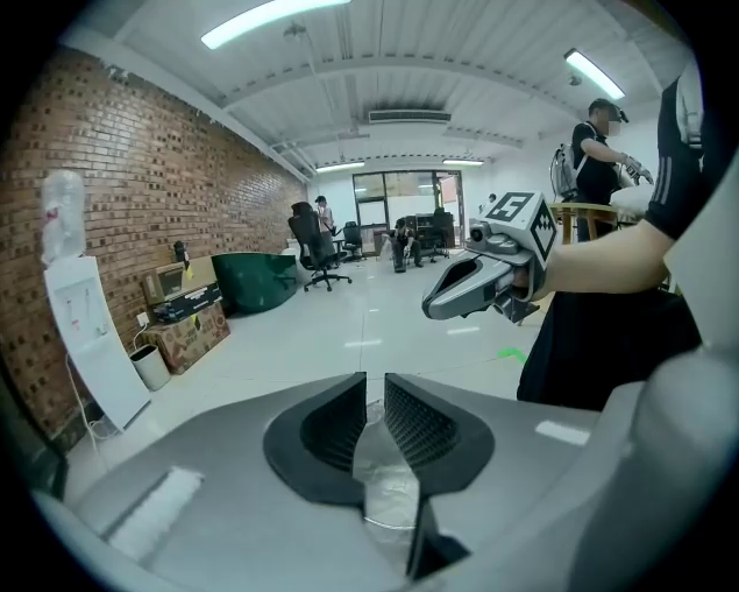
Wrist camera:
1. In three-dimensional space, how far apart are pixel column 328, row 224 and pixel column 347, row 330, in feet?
10.4
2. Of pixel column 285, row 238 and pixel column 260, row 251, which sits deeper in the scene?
pixel column 285, row 238
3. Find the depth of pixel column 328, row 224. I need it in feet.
12.1
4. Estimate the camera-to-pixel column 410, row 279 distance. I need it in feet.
7.6
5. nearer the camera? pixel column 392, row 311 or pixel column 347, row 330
pixel column 347, row 330
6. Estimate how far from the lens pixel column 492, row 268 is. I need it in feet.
0.5
